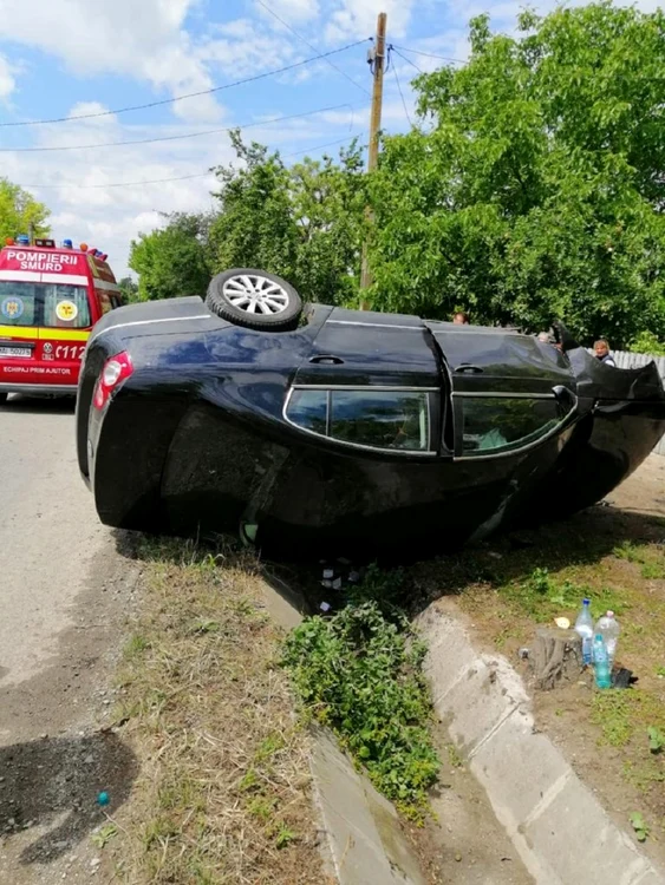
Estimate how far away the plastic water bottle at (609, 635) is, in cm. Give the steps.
Edge pixels: (608, 610), (611, 667)
Physical size ~ 34.7 cm
Apparent size = sqrt((611 - 608)**2 + (667 - 610)**2) = 57 px
Focal length ~ 690 px
Distance = focal length * physical size / apparent size = 690 * 34.7 / 57 = 420.1 cm
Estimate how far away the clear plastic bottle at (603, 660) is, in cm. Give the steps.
Edge pixels: (598, 632), (605, 689)
Physical size ~ 33.0 cm
Apparent size = sqrt((605 - 598)**2 + (689 - 632)**2) = 57 px
Distance = focal length * physical size / apparent size = 690 * 33.0 / 57 = 399.5 cm
